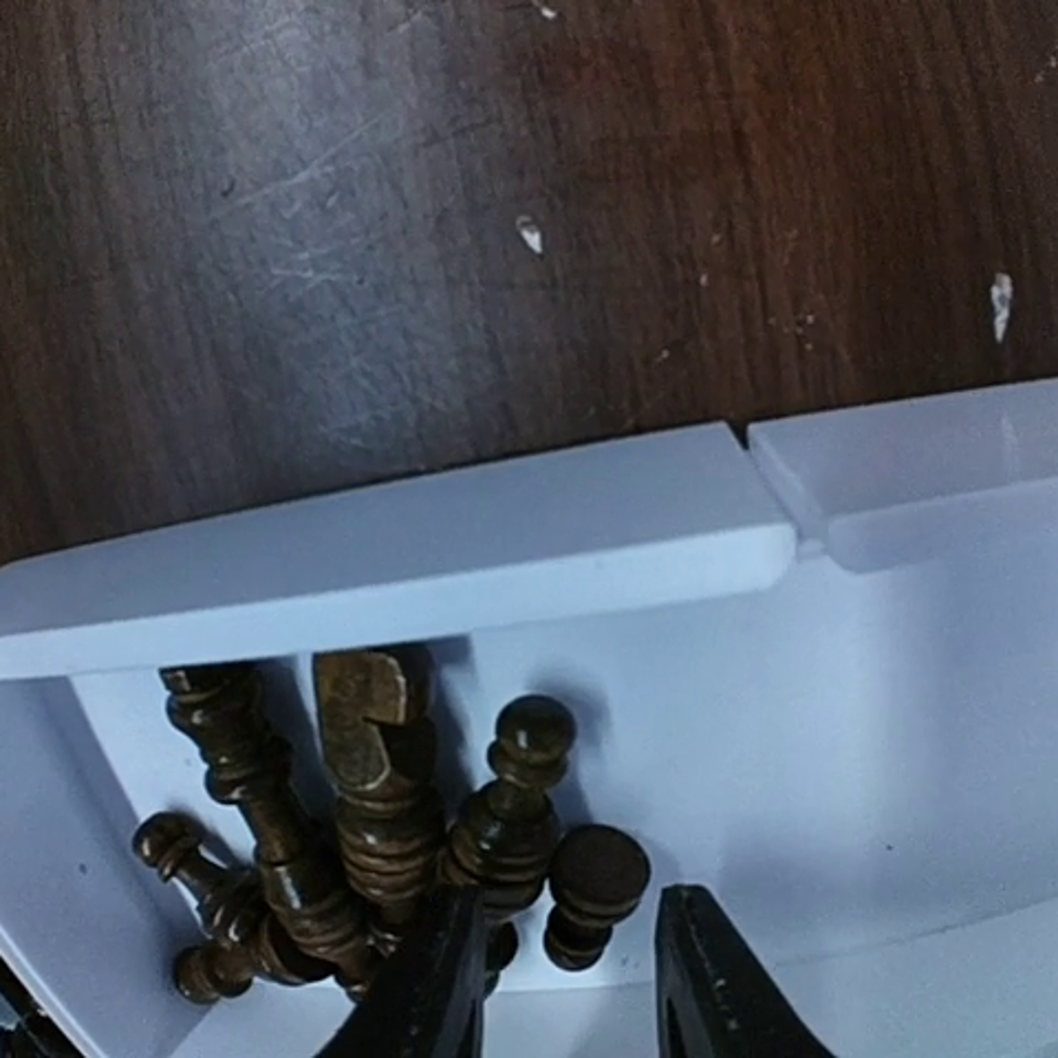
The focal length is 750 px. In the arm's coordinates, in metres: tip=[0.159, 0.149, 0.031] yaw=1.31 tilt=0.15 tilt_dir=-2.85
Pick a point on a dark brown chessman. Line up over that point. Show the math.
Dark brown chessman: pixel (598, 880)
Where the gripper would land: (577, 850)
Gap right in the image ~ 0.003 m
Gap up in the image ~ -0.004 m
Image right, in the arm's axes = (cos(yaw), sin(yaw)) = (cos(1.31), sin(1.31)) = (0.258, 0.966)
Image up, in the arm's axes = (-sin(yaw), cos(yaw)) = (-0.966, 0.258)
Move = gap right * image right + gap up * image up = 0.003 * (0.258, 0.966) + (-0.004) * (-0.966, 0.258) = (0.005, 0.002) m
New position = tip + move = (0.159, 0.149) + (0.005, 0.002) = (0.164, 0.151) m
Distance to move = sqrt(0.005**2 + 0.002**2) = 0.005 m
Lined up to begin with (within 0.02 m)? 0.005 < 0.02, so yes
